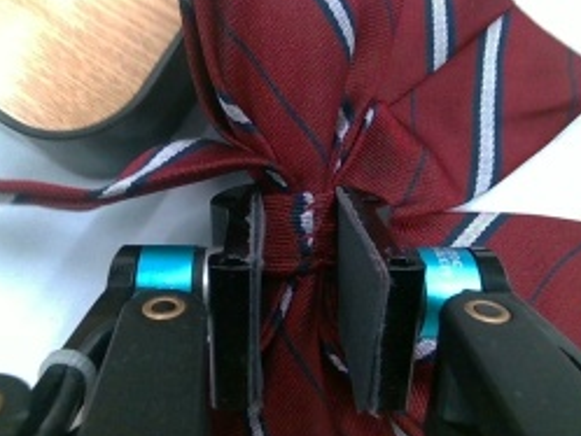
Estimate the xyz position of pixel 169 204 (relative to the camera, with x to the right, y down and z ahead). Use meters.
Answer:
(-0.026, -0.003, 0.105)

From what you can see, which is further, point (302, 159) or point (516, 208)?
point (516, 208)

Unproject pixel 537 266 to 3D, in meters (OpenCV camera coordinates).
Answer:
(0.047, 0.009, 0.102)

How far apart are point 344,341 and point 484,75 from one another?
62 millimetres

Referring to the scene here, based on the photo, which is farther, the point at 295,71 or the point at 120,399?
the point at 295,71

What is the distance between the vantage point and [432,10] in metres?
0.109

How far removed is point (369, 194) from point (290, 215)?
16 millimetres

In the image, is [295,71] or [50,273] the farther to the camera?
[50,273]

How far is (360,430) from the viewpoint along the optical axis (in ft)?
0.297

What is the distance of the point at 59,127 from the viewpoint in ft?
0.370

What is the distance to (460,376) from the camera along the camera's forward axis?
6.6 centimetres

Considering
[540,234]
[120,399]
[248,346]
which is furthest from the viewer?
[540,234]

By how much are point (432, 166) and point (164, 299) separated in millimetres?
60

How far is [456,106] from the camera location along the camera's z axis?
0.106 meters

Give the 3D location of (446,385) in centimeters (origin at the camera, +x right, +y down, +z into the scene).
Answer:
(2.1, 2.3, 7.2)

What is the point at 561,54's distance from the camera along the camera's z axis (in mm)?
110

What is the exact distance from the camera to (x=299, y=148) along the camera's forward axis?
0.286 feet

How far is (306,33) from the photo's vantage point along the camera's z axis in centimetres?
8.2

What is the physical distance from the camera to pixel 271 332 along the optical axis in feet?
0.292

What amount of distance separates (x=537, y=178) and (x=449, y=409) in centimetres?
7.5

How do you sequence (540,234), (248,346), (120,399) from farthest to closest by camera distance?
1. (540,234)
2. (248,346)
3. (120,399)

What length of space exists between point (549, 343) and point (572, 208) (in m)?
0.075

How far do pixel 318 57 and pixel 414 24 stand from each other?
0.034 metres
